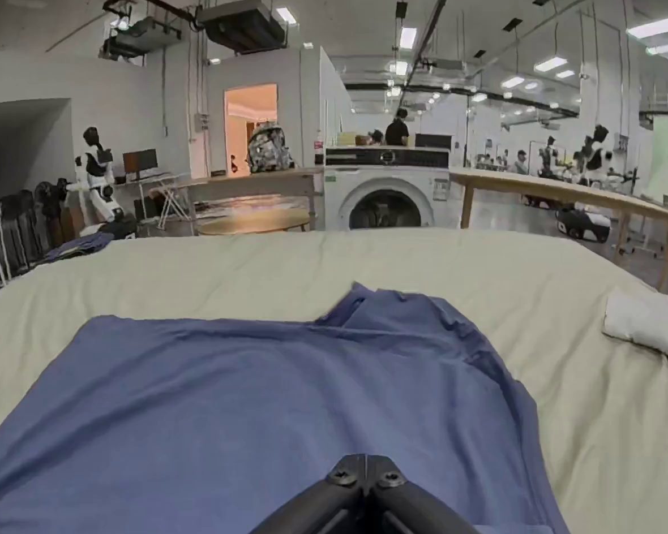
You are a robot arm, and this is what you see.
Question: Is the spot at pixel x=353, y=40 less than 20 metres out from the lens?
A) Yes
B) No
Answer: A

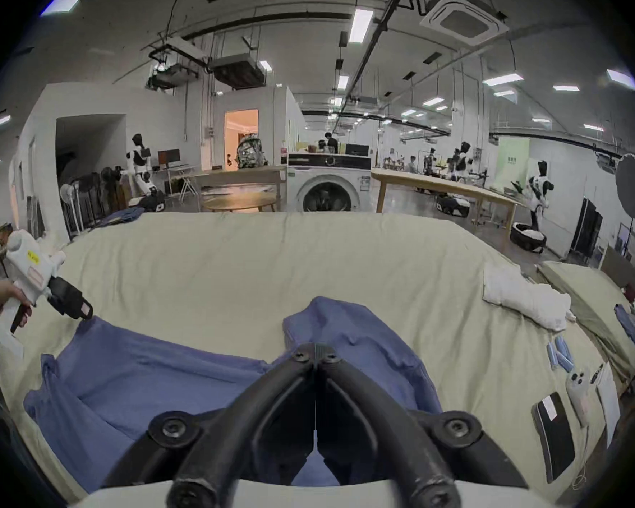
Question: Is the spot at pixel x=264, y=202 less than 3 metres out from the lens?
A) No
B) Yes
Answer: B

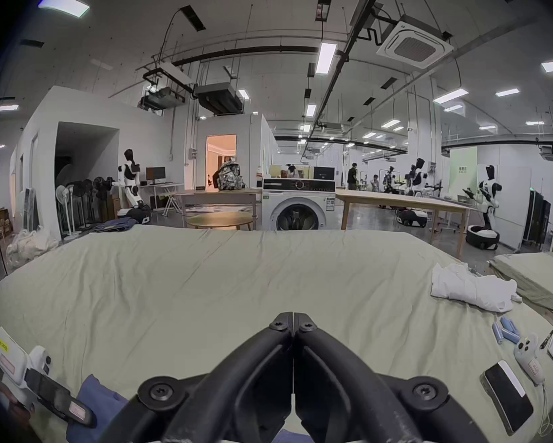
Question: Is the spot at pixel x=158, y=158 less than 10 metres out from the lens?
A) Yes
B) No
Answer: A

